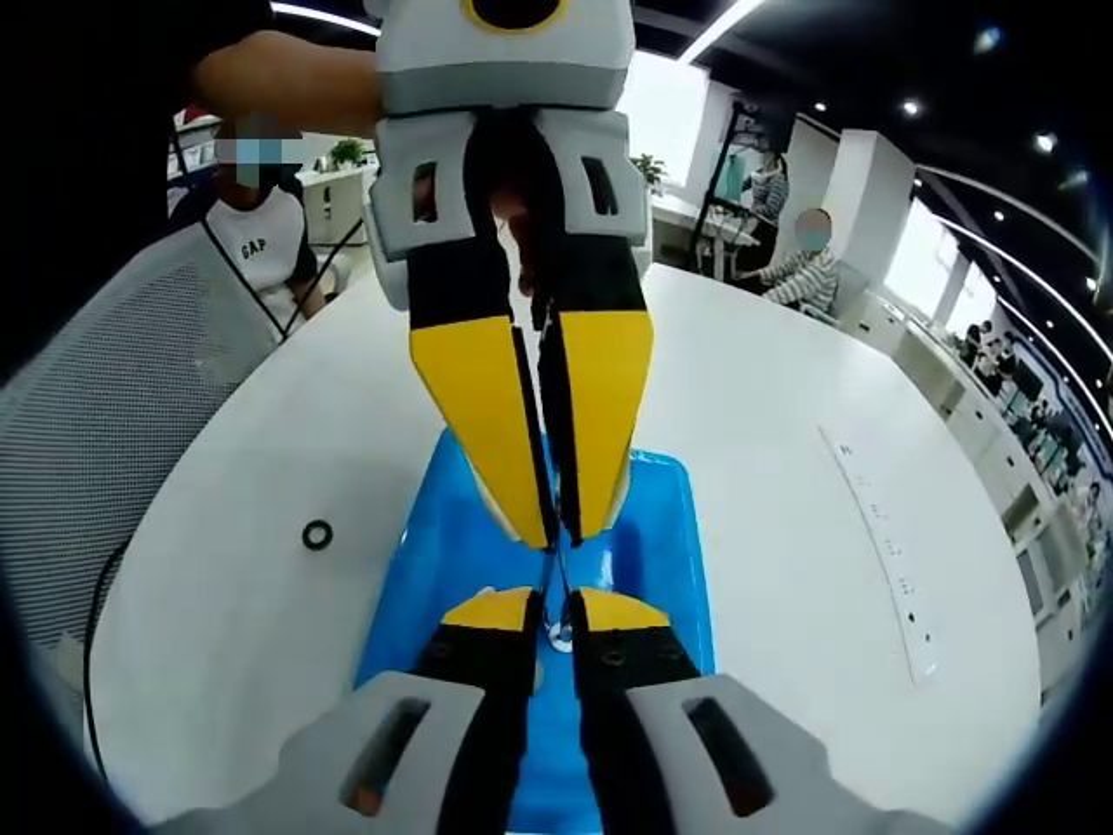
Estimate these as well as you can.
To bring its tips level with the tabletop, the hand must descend 5 centimeters.
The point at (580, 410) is 13 centimeters above the tabletop.
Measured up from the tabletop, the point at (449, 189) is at 16 centimeters.
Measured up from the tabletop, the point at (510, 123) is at 19 centimeters.
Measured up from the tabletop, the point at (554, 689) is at 0 centimeters.
